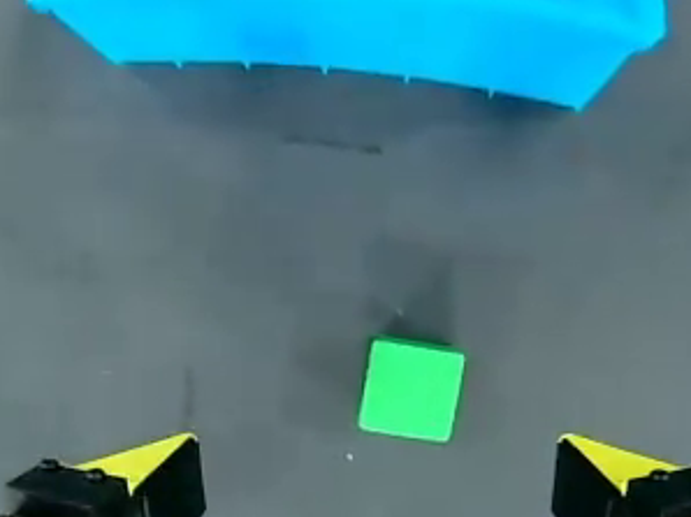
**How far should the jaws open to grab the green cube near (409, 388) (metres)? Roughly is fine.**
0.03

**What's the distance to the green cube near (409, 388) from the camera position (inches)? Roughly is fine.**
6

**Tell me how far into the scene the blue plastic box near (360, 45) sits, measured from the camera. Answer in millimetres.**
164

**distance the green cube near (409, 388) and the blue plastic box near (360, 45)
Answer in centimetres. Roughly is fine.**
12

